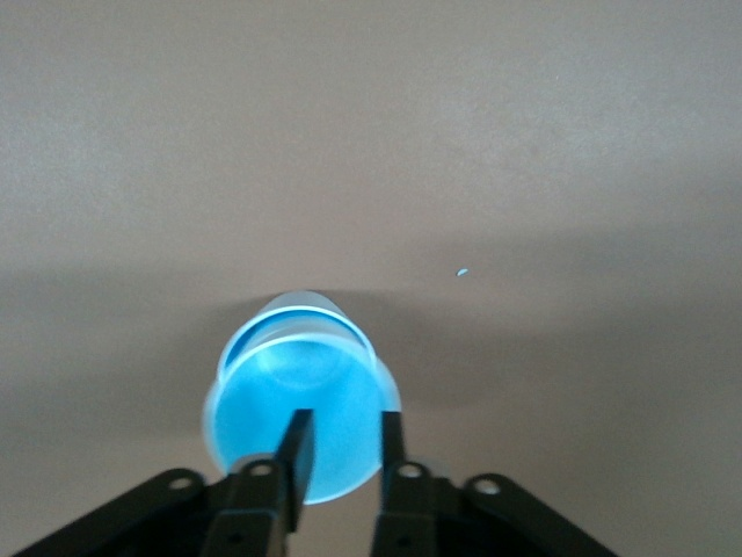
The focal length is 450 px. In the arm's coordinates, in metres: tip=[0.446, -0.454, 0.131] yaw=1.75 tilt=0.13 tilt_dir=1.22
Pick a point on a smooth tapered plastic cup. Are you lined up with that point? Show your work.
Smooth tapered plastic cup: pixel (299, 354)
Spot straight below the gripper: (341, 402)
Gap right in the image ~ -0.023 m
Gap up in the image ~ 0.004 m
Image right, in the arm's axes = (cos(yaw), sin(yaw)) = (cos(1.75), sin(1.75)) = (-0.178, 0.984)
Image up, in the arm's axes = (-sin(yaw), cos(yaw)) = (-0.984, -0.178)
Move = gap right * image right + gap up * image up = -0.023 * (-0.178, 0.984) + 0.004 * (-0.984, -0.178) = (0.000, -0.023) m
Target = tip + move = (0.446, -0.454) + (0.000, -0.023) = (0.446, -0.477) m
Distance to move = sqrt(0.000**2 + (-0.023)**2) = 0.023 m
Lined up (within 0.02 m)? 0.023 >= 0.02, so no
